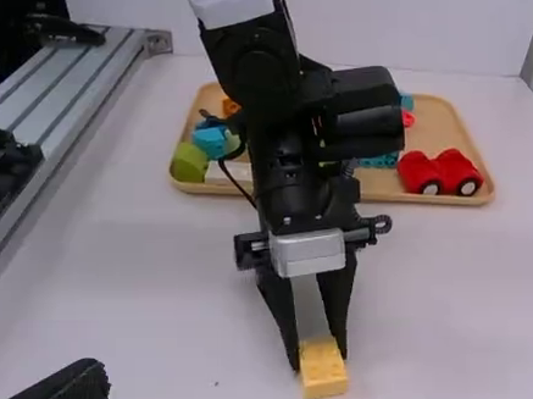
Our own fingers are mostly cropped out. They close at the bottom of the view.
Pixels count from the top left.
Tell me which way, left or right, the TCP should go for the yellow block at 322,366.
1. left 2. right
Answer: 1.
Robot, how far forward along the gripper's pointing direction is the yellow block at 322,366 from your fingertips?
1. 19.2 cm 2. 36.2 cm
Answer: 1.
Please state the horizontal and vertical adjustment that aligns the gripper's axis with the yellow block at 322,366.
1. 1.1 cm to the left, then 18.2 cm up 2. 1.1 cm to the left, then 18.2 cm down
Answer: 2.
